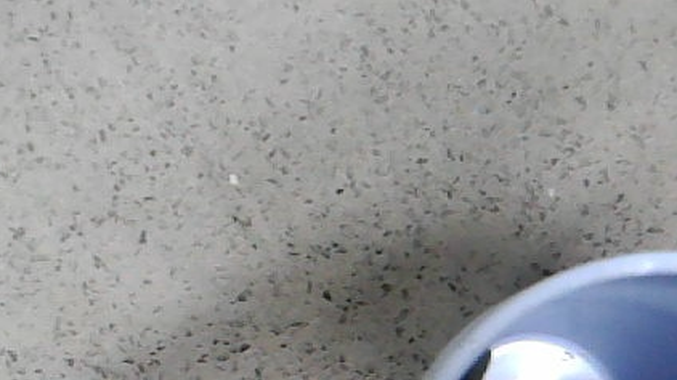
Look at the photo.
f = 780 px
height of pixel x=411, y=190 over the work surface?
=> 0.0 cm
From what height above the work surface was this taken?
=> 21.5 cm
